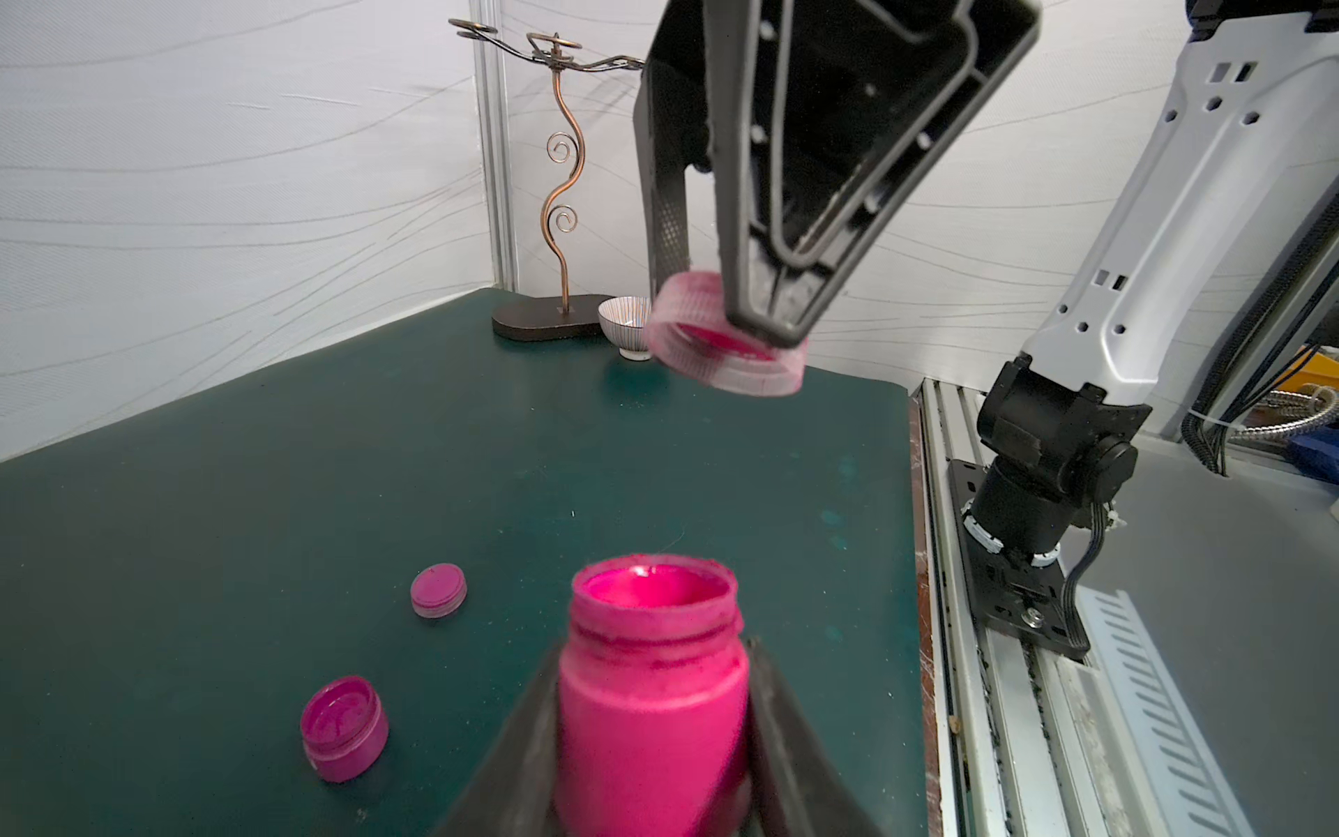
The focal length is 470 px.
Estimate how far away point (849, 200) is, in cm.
9.8
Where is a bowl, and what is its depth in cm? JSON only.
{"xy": [616, 312], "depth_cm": 66.2}
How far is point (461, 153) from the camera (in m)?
0.742
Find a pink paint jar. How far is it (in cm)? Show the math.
Position in the image: (653, 667)
Edges: (558, 695), (747, 696)
Apparent span = √((747 - 558)² + (696 - 695)²) = 189 px
Physical span ≈ 3.0 cm
Distance = focal length · physical span / apparent span = 470 · 3.0 / 189 = 7.5 cm
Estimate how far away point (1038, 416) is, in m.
0.333
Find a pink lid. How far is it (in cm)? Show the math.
Position in the image: (439, 585)
Edges: (433, 565), (443, 616)
Apparent span = √((443 - 433)² + (616 - 565)²) = 52 px
Physical span ≈ 3.3 cm
Distance = focal length · physical span / apparent span = 470 · 3.3 / 52 = 29.8 cm
